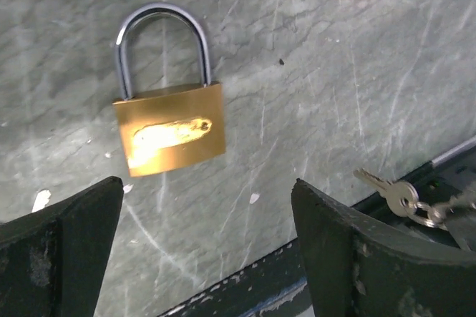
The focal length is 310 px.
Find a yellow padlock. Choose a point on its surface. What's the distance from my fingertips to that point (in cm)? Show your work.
Where the fingertips would meet: pixel (206, 183), depth ~ 14.9 cm
Yellow padlock: pixel (170, 118), depth ~ 18.8 cm
Ahead = object depth - fingertip depth = 18.8 - 14.9 = 3.9 cm
Right of the fingertips ~ -2.4 cm
Down from the fingertips ~ -3.5 cm
Straight-line distance = sqrt(ahead**2 + right**2 + down**2) = sqrt(3.9**2 + (-2.4)**2 + (-3.5)**2) = 5.8 cm
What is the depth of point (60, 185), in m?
0.19
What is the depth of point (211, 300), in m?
0.29
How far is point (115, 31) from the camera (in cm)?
17.2
